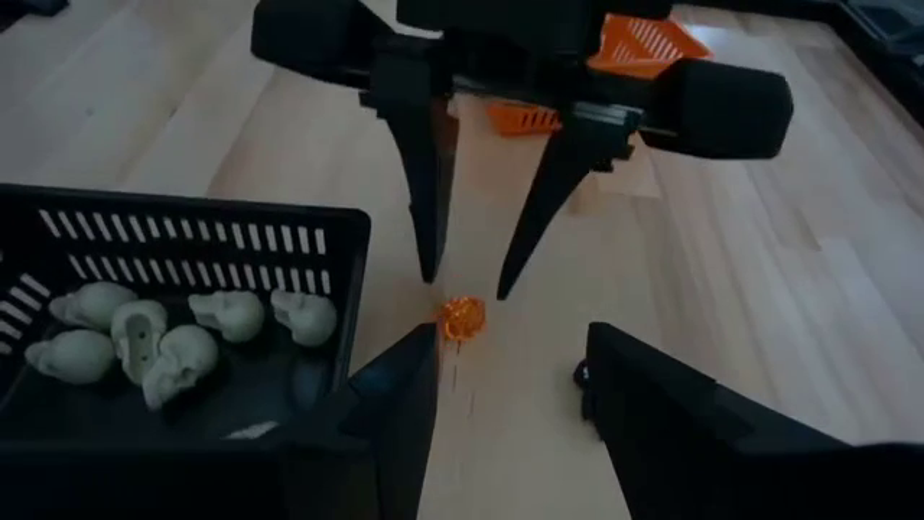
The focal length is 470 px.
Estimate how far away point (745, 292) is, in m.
0.260
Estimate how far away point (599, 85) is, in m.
0.168
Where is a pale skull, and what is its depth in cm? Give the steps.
Pixel: (188, 360)
Edges: (160, 348), (192, 386)
Apparent span = √((192 - 160)² + (386 - 348)²) = 50 px
True span ≈ 1.9 cm
Depth = focal length · true span / apparent span = 470 · 1.9 / 50 = 17.9 cm
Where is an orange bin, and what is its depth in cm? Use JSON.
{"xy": [643, 44], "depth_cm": 36.0}
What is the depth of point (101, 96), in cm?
30.4
